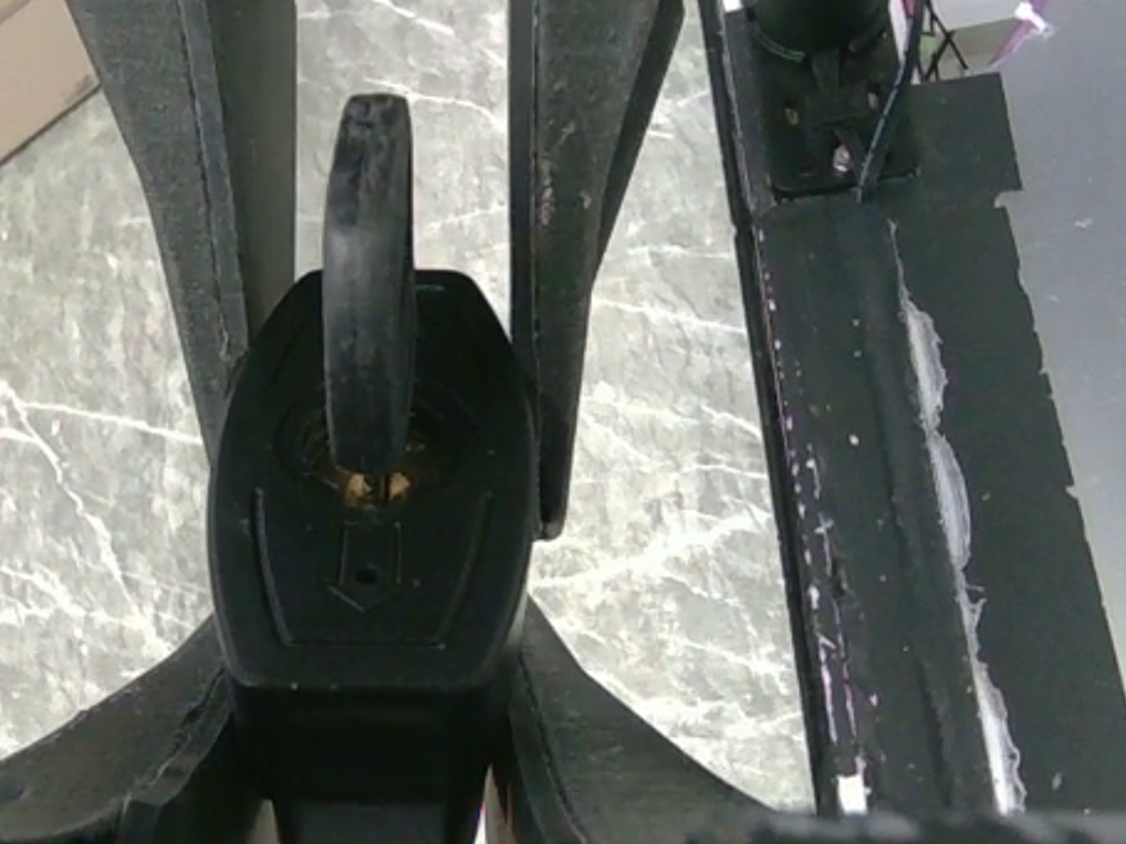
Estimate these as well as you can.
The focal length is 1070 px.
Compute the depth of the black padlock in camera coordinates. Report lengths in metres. Roughly 0.095m
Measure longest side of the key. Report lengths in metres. Roughly 0.034m
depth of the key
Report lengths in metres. Roughly 0.087m
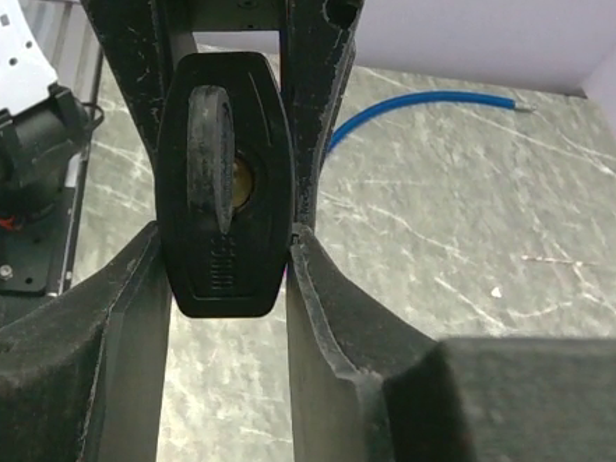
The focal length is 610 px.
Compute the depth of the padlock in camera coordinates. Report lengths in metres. Roughly 0.128m
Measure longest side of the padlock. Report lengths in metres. Roughly 0.057m
